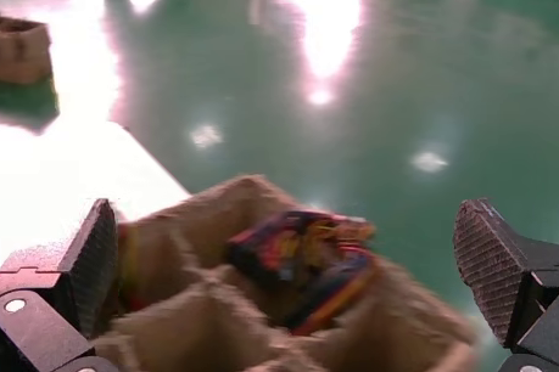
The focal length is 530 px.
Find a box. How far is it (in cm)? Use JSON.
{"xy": [6, 43], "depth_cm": 273.3}
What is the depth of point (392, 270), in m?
0.418
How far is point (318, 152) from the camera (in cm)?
234.6
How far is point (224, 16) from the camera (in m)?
3.810
